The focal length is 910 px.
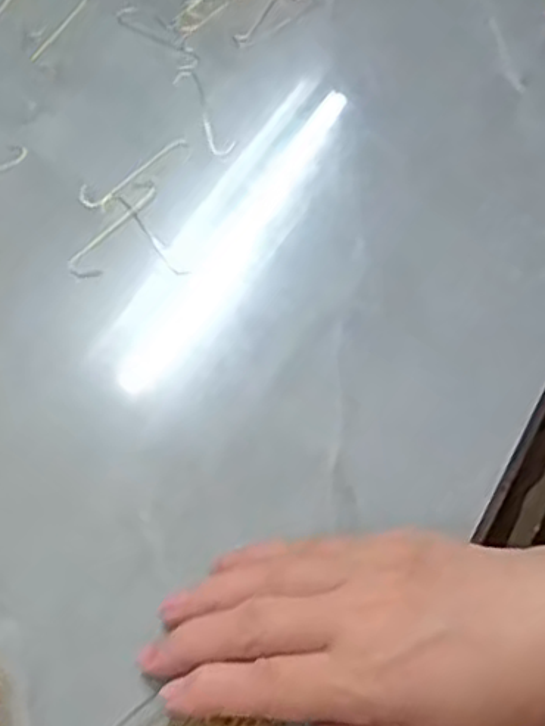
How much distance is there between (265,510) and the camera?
383 millimetres

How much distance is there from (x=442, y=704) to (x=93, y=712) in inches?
5.29

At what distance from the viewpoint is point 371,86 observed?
1.610 feet

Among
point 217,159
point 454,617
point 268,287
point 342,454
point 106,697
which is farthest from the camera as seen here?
point 217,159

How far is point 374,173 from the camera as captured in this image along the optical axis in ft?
1.50

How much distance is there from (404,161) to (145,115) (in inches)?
5.72

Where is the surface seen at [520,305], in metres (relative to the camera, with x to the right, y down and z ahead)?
(0.118, -0.027, 0.429)

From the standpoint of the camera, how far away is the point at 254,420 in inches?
15.89

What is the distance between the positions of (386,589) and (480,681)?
0.04 meters

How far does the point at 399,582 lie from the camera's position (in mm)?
318

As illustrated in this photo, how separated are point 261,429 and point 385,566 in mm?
98

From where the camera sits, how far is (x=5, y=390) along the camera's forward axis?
41.8cm

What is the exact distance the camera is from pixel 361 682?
0.30 meters

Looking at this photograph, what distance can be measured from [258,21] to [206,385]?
24.3 centimetres

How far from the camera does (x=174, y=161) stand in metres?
0.48

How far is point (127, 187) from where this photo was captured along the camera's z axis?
0.47m

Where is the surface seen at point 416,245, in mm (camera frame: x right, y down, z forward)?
(70, -57, 441)

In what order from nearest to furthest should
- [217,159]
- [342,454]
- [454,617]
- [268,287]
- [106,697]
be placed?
[454,617]
[106,697]
[342,454]
[268,287]
[217,159]

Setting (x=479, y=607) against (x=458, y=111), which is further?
(x=458, y=111)

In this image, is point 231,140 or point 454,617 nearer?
point 454,617

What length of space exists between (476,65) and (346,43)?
73mm

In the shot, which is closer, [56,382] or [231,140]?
[56,382]

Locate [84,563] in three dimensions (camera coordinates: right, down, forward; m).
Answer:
(-0.077, 0.082, 0.379)
